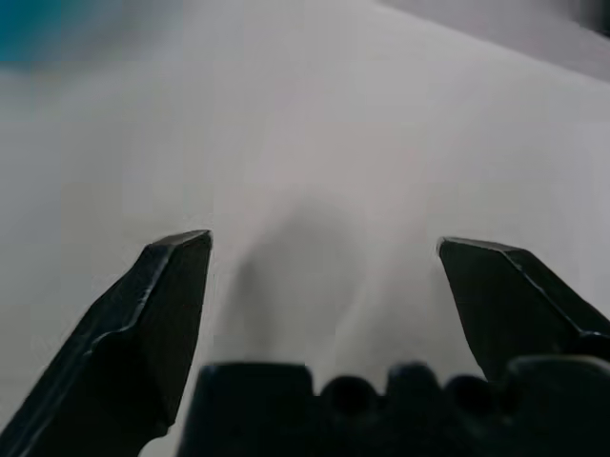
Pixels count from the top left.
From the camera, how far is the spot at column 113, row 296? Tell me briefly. Estimated at 2.5 in.
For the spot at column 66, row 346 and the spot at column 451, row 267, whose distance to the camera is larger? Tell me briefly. The spot at column 451, row 267, by depth.
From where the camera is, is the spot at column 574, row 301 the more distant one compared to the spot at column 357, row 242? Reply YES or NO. NO
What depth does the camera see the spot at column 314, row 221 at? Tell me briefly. The depth is 5.1 in.
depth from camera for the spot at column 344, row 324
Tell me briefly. It's 4.4 in away.
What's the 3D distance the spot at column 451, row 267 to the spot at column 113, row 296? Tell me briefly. Just about 3.0 in.
